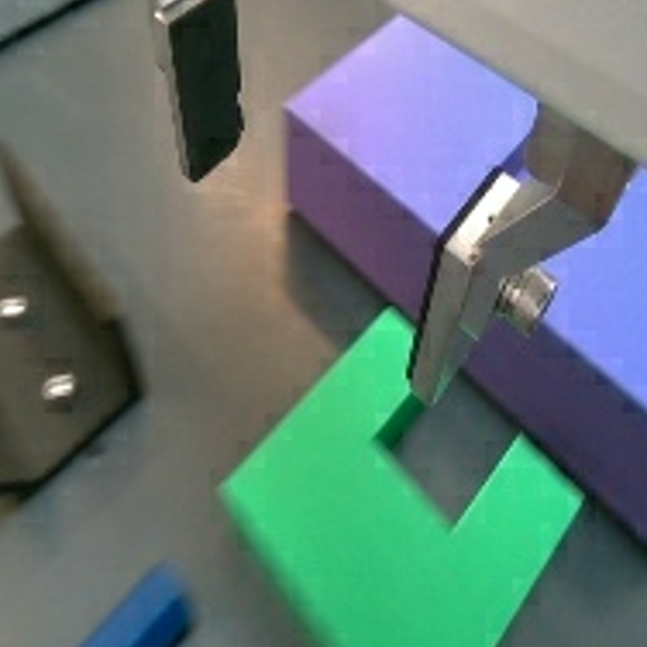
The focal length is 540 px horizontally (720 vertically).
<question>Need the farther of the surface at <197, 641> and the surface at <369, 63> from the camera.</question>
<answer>The surface at <369, 63>, I'd say.</answer>
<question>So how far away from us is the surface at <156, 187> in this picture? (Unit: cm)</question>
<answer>That's 32.6cm.</answer>
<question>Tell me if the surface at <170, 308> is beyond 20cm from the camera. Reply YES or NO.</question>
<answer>YES</answer>
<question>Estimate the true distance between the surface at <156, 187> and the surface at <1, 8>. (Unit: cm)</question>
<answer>It's about 18.3cm.</answer>
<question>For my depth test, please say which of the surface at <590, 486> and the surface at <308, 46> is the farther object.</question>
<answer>Probably the surface at <308, 46>.</answer>
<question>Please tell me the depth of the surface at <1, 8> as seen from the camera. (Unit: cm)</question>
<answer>The depth is 38.3cm.</answer>
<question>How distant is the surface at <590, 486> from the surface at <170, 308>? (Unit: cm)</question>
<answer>roughly 21.2cm</answer>
